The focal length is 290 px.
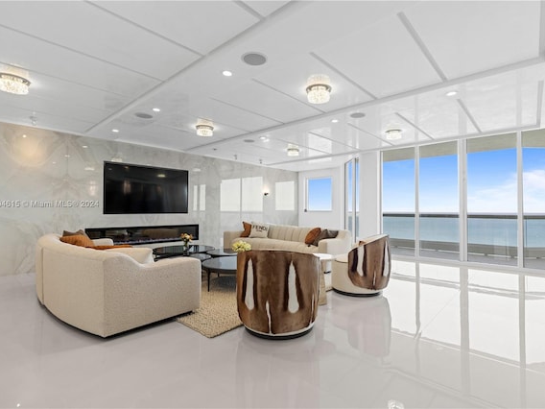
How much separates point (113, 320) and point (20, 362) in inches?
26.1

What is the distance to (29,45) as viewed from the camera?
2805 millimetres

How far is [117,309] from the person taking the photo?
2786 millimetres

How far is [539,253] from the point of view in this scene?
5831mm

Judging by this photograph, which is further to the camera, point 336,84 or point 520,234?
point 520,234

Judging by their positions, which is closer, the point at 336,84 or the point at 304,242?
the point at 336,84

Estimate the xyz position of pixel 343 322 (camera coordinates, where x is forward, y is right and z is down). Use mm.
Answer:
(3186, 784, 1282)

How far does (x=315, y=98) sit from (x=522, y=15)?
1.90 meters

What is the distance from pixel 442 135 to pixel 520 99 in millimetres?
1926

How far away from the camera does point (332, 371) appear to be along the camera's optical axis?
86.7 inches

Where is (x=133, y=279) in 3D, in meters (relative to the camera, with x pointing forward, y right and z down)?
(2.88, -1.33, 0.72)

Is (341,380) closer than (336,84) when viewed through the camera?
Yes

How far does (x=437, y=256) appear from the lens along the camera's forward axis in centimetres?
710

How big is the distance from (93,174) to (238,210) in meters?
4.02

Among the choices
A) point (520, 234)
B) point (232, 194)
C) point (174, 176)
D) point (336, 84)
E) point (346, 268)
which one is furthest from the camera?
point (232, 194)

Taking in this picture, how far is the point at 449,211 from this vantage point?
6675 mm

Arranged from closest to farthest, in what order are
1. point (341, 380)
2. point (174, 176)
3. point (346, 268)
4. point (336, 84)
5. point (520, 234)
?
point (341, 380) < point (336, 84) < point (346, 268) < point (520, 234) < point (174, 176)

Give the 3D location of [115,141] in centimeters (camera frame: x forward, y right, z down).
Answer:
(658, -342, -137)

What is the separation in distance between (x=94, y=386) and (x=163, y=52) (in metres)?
2.81

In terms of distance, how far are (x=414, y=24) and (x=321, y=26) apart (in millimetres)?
764

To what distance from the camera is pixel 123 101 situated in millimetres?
4170

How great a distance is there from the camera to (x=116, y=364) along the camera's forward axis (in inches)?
92.3

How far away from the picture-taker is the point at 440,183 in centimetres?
679
